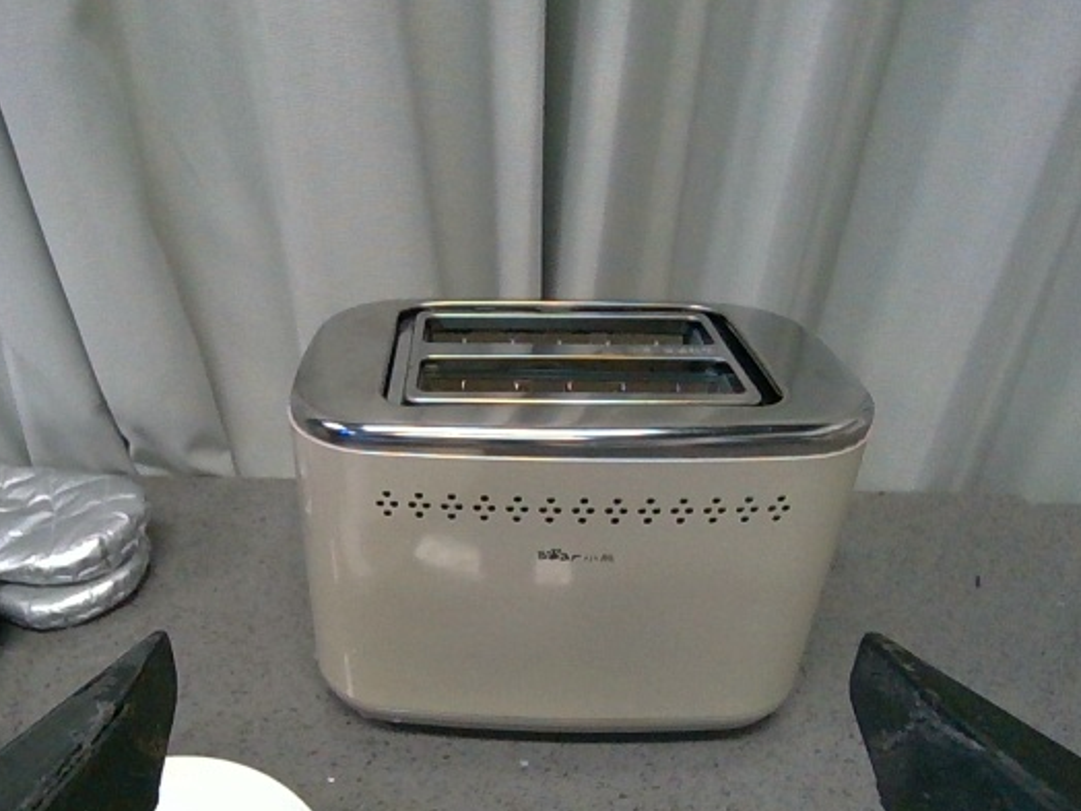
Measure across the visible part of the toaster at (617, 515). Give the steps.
True size ≈ 23.1 cm
Edges: (304, 515), (842, 515)
Apparent size = 842 − 304 = 538 px
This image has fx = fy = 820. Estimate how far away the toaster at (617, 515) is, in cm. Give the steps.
Depth = focal length × true size / apparent size = 820 × 23.1 / 538 = 35.2 cm
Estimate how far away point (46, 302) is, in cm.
55.6
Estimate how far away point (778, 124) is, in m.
0.501
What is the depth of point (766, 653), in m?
0.381
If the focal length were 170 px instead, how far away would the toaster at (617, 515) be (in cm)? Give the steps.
Depth = focal length × true size / apparent size = 170 × 23.1 / 538 = 7.3 cm
